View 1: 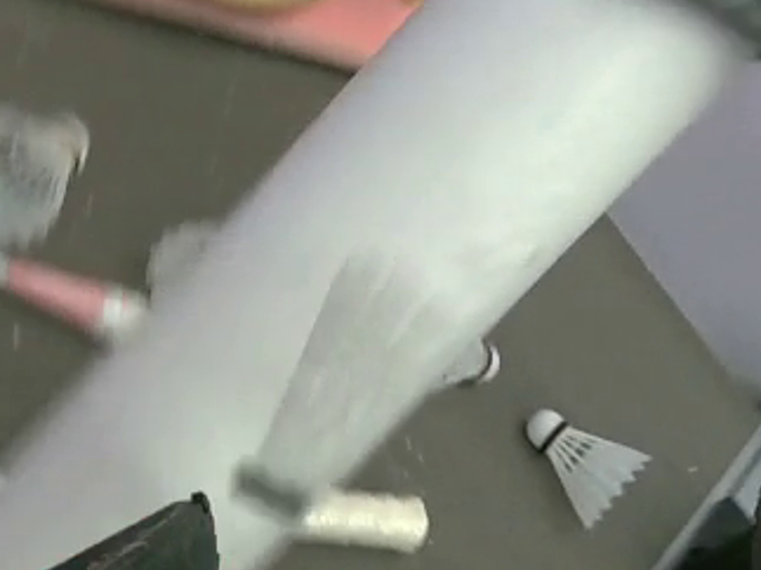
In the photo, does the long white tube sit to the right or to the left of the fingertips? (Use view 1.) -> Right.
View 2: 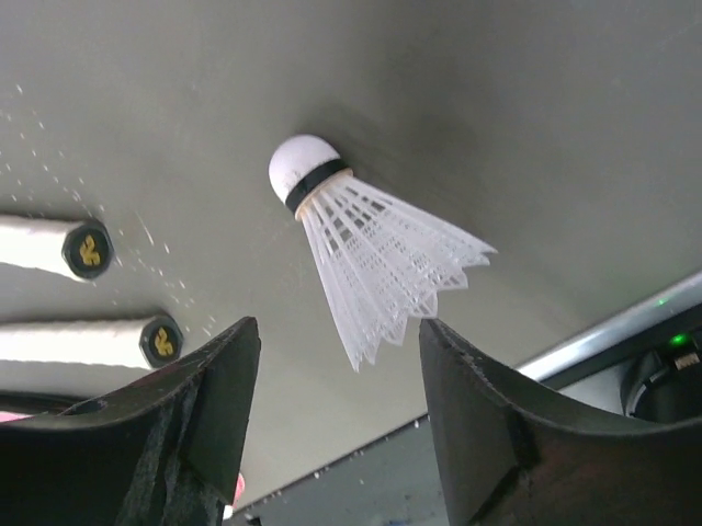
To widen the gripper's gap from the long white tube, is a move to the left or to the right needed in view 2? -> Right.
